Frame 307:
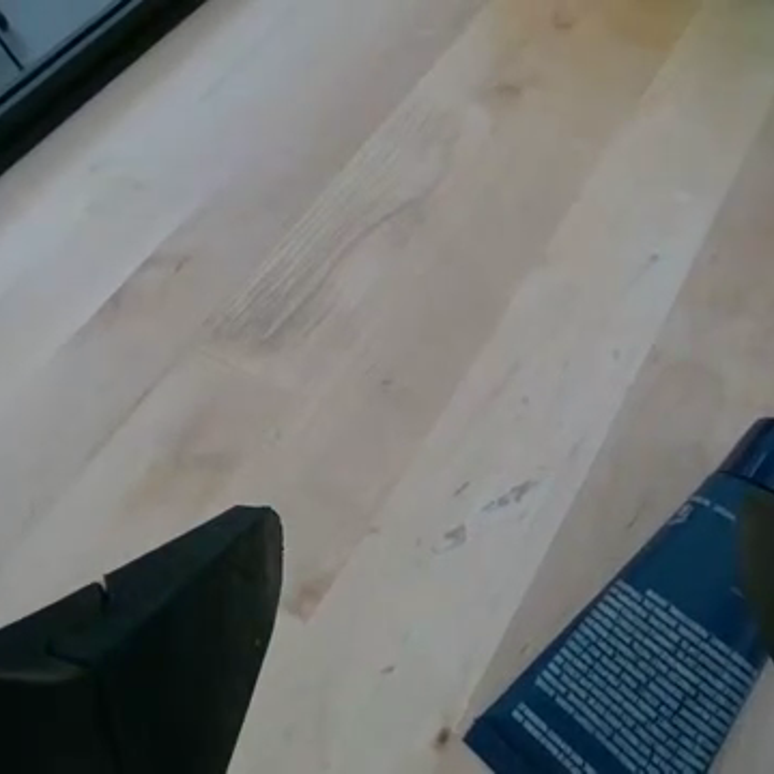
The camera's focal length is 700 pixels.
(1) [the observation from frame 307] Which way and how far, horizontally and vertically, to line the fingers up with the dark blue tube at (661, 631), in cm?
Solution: 3.8 right and 4.4 down
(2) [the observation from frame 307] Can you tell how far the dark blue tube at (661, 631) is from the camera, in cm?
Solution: 15.0
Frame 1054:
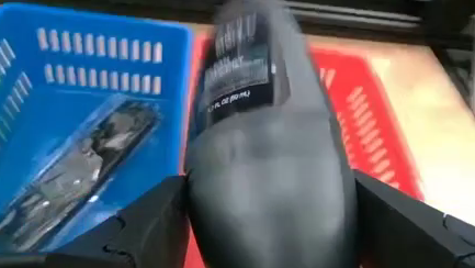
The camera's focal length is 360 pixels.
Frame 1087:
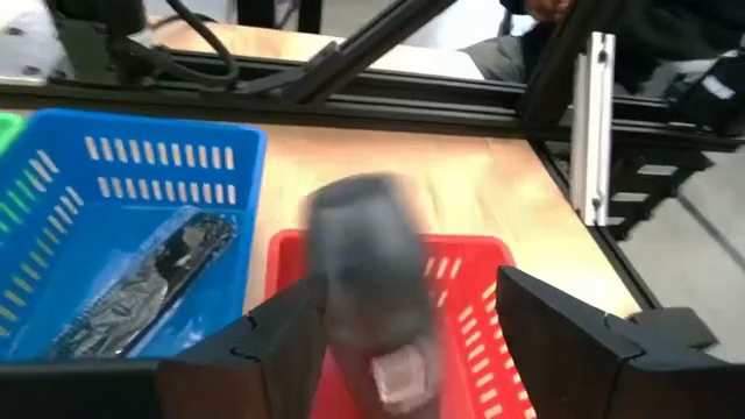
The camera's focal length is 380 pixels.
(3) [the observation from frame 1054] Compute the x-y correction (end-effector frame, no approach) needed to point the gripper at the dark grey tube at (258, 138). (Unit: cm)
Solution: 0.4 left and 2.0 up
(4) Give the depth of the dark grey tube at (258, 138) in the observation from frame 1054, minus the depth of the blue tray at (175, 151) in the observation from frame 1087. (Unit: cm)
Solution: -11.4
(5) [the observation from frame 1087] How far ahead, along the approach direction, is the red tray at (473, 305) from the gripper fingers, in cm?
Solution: 6.8
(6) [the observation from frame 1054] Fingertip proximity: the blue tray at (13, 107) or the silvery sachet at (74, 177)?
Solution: silvery sachet
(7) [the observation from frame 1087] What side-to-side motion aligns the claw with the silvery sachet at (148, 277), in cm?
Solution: 12.5 left
